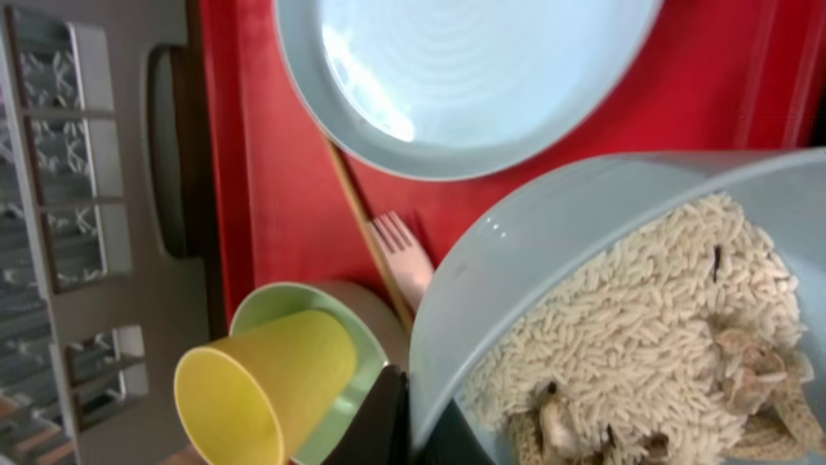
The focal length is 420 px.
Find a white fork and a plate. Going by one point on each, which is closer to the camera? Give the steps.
White fork: at (411, 266), depth ≈ 23.9 cm
Plate: at (445, 84), depth ≈ 21.2 cm
Compare the depths: 21.2 < 23.9
Closer to the camera: plate
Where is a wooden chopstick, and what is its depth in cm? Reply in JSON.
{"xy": [342, 172], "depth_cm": 24.6}
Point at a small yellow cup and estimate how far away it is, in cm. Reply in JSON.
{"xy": [262, 380], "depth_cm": 19.4}
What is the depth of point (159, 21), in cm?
26.4
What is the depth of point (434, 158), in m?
0.22
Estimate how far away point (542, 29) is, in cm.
18.8
